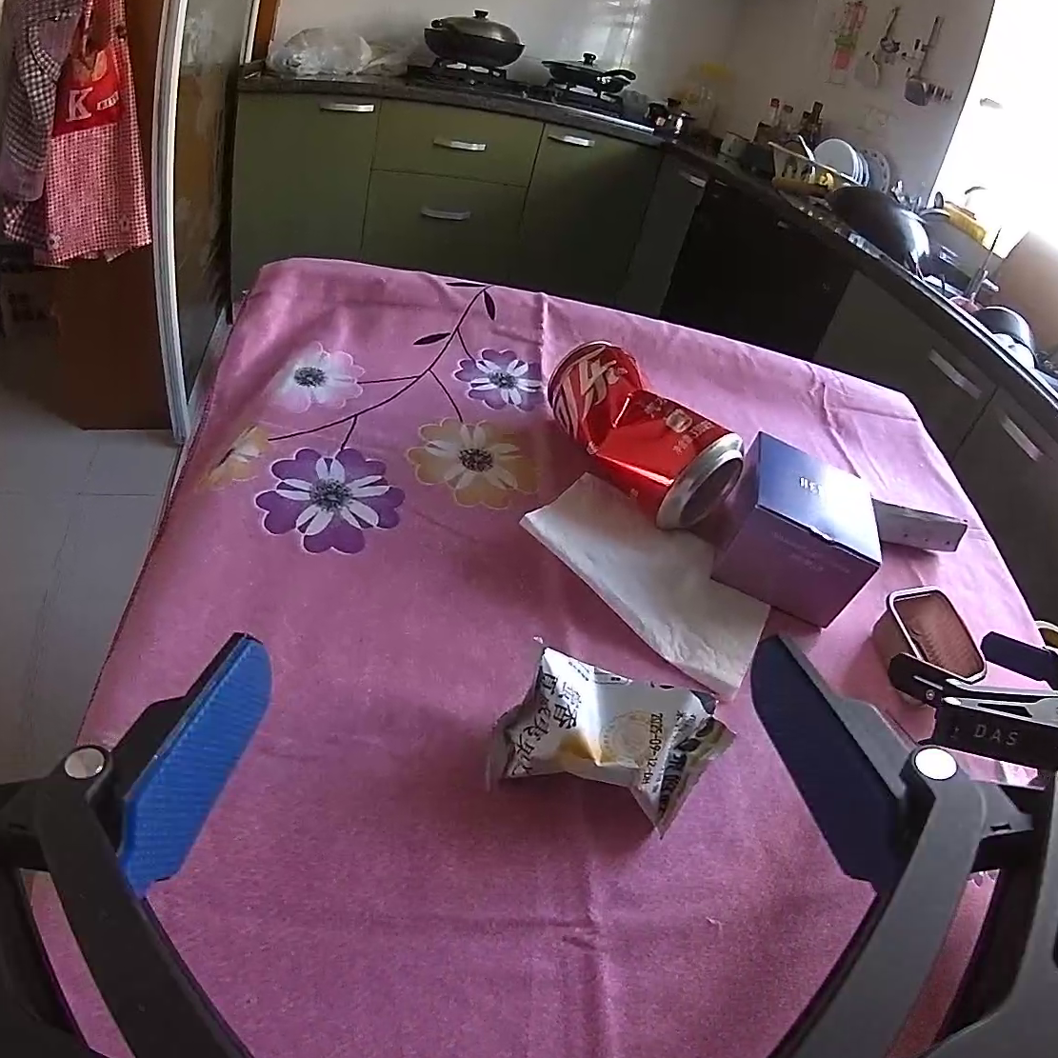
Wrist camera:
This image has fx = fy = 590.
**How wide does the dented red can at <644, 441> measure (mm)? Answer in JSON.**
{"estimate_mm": 53}

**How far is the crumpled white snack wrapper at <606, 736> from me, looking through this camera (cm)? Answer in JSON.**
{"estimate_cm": 18.2}

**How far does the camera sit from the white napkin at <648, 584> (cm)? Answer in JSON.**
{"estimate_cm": 27.1}

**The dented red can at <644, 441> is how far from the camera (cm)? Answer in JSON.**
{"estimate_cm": 29.1}

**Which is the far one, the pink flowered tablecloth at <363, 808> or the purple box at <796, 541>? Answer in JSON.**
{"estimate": "purple box"}

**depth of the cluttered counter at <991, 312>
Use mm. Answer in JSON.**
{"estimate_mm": 842}

